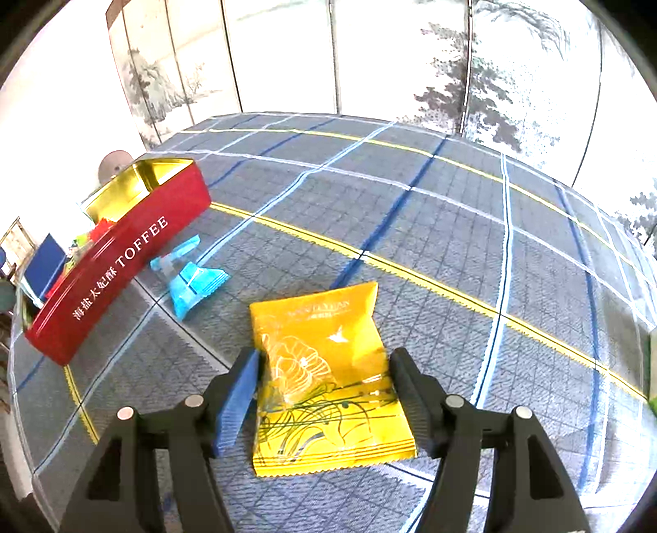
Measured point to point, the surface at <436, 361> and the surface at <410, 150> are 283mm apart.
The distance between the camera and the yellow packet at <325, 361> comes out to 108mm.
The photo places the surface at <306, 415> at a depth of 98mm.
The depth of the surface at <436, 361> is 120mm.
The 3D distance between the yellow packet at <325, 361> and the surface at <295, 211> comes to 142mm.
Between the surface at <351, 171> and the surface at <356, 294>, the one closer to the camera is the surface at <356, 294>.
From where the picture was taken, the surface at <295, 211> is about 209mm away.
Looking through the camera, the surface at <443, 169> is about 253mm away.
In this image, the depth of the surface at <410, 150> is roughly 289mm.
